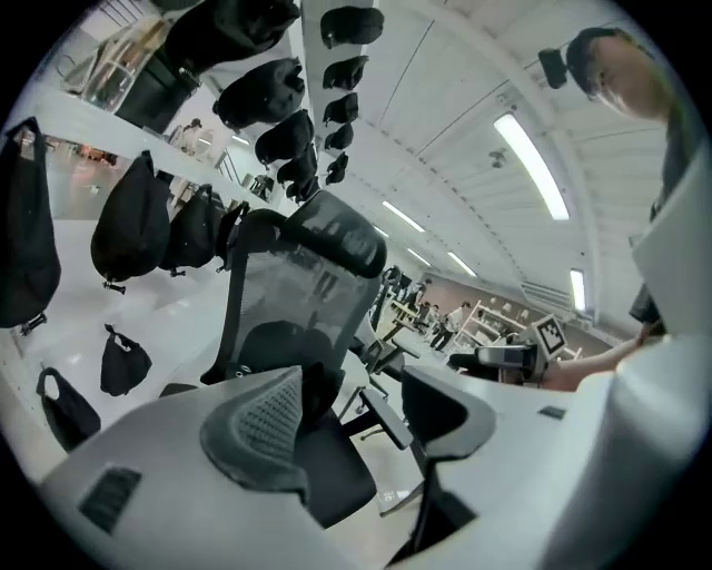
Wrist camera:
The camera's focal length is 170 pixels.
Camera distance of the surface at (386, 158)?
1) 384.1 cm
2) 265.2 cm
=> 2
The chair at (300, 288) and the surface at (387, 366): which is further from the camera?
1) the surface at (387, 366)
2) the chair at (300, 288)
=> 1
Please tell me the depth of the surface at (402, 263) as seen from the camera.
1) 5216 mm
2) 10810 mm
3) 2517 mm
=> 1
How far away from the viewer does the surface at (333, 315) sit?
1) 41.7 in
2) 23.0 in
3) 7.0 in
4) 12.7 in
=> 2
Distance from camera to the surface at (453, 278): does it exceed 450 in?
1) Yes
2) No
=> 2
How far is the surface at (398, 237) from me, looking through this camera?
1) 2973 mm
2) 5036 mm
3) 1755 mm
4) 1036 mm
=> 2
